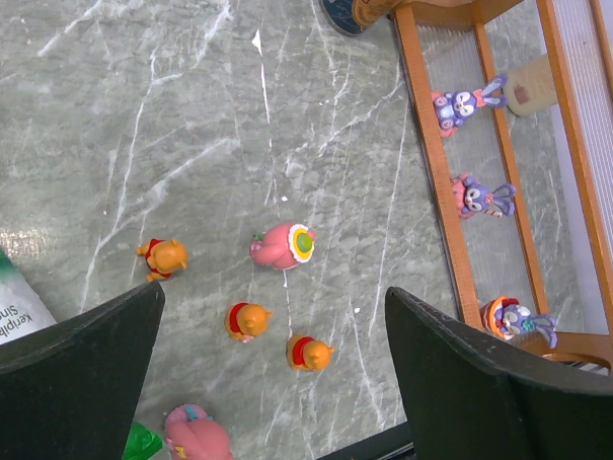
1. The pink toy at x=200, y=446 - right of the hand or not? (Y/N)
N
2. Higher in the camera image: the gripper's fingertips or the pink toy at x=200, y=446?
the gripper's fingertips
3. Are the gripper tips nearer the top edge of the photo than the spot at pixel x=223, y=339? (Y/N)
Y
